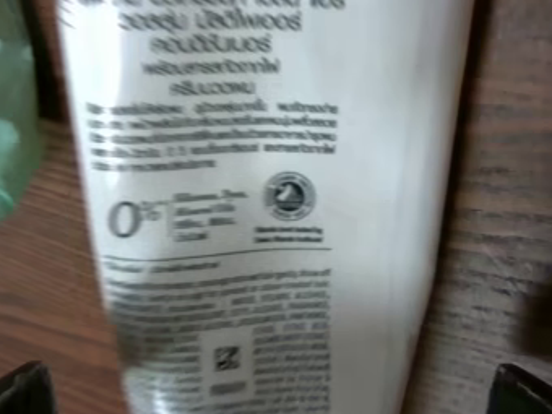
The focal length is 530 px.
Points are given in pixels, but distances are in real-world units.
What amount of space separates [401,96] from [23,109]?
0.101 m

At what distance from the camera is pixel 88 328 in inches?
7.36

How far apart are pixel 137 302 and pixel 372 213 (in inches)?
1.49

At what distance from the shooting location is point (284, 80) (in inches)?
2.80

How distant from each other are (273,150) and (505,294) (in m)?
0.056

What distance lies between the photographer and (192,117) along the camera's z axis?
71 mm

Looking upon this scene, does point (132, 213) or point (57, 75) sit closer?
point (132, 213)

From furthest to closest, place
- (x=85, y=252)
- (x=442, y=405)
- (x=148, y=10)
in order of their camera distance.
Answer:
(x=85, y=252), (x=442, y=405), (x=148, y=10)

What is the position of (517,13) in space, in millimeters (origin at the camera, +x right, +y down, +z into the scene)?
(37, -29, 80)

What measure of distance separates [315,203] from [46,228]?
0.419ft

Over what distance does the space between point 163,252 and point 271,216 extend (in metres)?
0.017

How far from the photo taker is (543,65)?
0.081 meters

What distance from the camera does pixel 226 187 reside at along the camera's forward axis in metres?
0.074

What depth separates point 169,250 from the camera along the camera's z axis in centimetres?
7.6

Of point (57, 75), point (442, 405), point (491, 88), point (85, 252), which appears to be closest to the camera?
point (491, 88)

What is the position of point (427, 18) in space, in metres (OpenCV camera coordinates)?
(0.021, -0.026, 0.072)

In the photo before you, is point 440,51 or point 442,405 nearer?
point 440,51

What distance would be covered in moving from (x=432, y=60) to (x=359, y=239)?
2.8cm

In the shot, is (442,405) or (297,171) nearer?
(297,171)

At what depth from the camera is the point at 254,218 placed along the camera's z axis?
7.7 cm

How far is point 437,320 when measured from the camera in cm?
10.9

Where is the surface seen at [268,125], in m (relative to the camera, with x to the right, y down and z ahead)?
(-0.001, -0.011, 0.073)

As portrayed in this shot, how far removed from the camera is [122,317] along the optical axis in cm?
8.0
